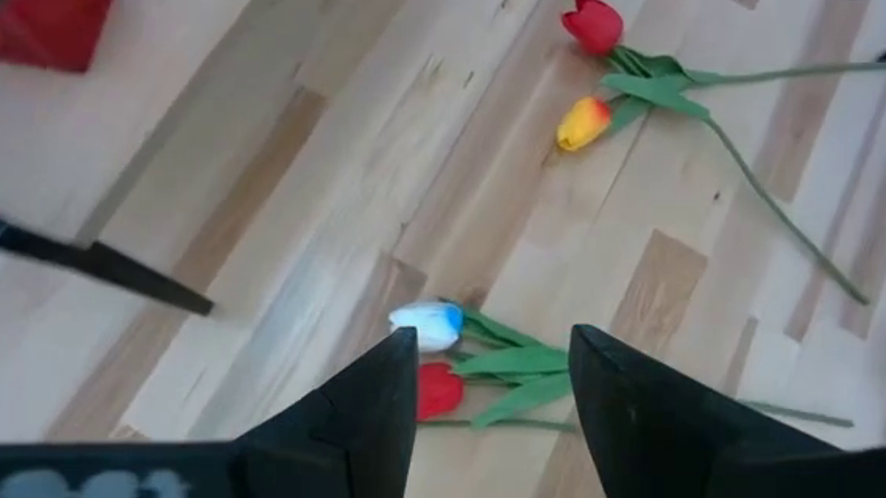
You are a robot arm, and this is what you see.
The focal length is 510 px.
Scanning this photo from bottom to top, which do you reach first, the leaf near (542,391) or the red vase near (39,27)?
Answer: The leaf
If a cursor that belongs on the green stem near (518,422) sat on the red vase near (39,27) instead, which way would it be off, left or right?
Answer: Left
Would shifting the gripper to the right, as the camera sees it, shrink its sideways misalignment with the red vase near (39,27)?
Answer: No
